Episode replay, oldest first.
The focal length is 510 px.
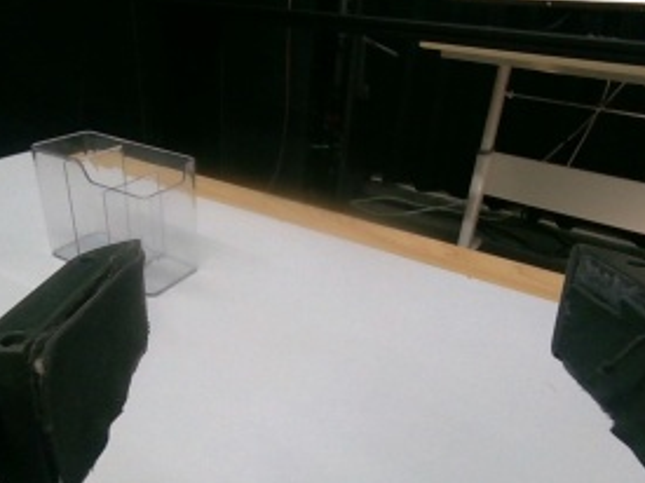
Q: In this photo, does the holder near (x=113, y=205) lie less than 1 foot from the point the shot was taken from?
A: nope
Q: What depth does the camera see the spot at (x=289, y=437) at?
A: approx. 0.9 feet
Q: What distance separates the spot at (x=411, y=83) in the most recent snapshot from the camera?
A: approx. 6.9 feet
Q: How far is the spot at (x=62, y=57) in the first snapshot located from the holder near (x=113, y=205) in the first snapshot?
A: approx. 3.6 feet
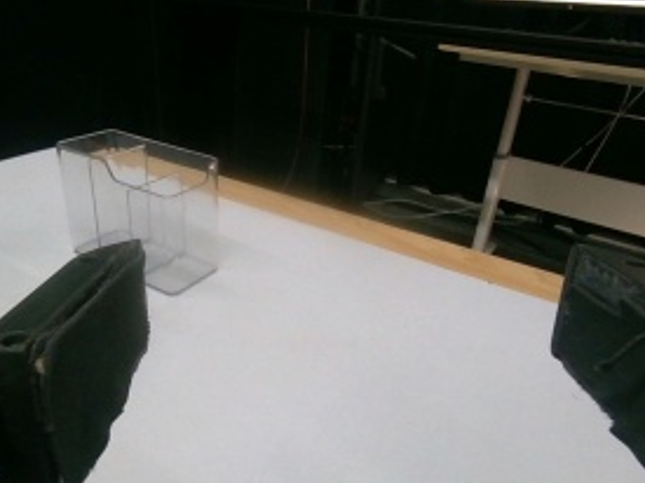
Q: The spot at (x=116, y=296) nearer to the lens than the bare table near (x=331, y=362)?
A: yep
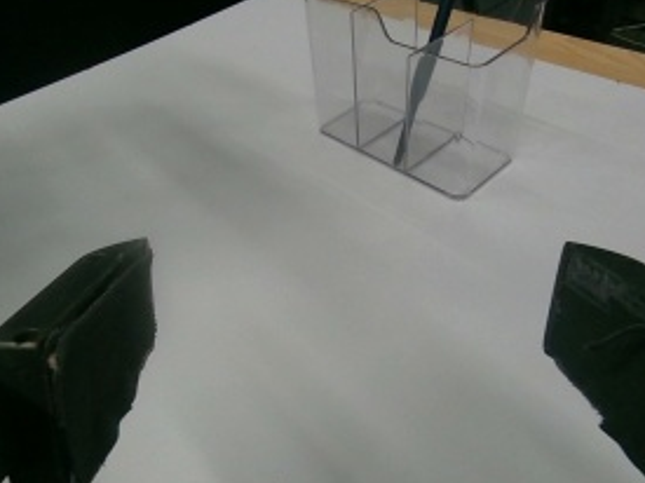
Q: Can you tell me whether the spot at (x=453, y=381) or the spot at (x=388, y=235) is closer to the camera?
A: the spot at (x=453, y=381)
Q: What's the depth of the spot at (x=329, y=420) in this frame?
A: approx. 0.7 feet
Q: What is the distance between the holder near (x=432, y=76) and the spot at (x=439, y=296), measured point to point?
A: approx. 0.4 feet
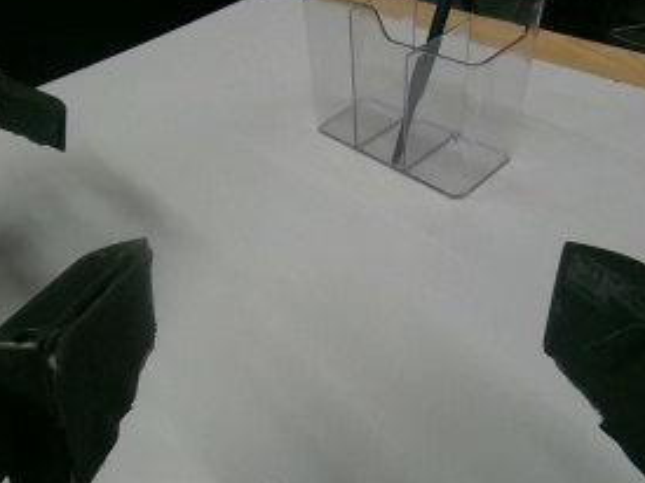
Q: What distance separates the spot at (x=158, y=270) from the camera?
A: approx. 0.9 feet
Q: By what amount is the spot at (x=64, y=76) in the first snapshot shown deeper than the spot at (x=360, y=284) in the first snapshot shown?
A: approx. 2.7 feet
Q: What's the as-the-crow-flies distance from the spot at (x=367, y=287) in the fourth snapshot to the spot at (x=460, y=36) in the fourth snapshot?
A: approx. 0.5 feet
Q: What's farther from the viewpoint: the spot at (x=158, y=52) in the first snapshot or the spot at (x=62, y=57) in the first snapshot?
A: the spot at (x=158, y=52) in the first snapshot
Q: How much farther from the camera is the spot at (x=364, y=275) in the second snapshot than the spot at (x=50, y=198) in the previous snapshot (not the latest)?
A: 0.4 feet
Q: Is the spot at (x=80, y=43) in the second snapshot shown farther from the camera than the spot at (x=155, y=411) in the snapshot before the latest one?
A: yep
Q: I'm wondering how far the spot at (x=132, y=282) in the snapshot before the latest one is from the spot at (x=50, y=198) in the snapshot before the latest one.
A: approx. 1.0 feet
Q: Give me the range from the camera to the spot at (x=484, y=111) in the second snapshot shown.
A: approx. 6.7 feet
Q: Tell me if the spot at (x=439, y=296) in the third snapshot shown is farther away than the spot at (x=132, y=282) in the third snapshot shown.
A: yep
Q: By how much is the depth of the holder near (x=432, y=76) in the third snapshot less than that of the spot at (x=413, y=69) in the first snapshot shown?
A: 5.9 feet
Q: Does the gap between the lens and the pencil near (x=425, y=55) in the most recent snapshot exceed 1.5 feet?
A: nope
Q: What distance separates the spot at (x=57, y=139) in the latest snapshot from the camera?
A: approx. 0.8 feet
